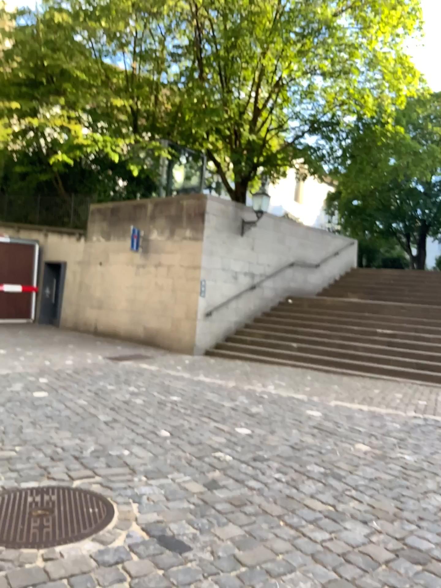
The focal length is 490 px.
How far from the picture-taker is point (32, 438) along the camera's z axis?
4180 millimetres

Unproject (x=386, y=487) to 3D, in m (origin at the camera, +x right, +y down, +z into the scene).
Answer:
(1.19, 1.42, 3.53)

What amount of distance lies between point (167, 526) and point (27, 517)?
756mm

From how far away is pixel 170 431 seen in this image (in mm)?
4656

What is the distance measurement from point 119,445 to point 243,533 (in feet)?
5.70

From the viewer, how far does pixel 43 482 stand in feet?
10.7

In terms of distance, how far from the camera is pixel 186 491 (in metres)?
3.27

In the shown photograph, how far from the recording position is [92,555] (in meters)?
2.31

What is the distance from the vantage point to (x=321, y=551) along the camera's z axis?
2.56 m

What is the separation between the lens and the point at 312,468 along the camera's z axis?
151 inches

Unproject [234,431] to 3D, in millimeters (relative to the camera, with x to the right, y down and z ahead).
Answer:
(142, 1394, 4777)

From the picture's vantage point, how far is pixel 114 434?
4465mm

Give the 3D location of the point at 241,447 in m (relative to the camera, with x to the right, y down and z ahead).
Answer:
(0.19, 1.40, 4.30)

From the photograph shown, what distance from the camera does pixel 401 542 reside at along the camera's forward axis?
271 centimetres
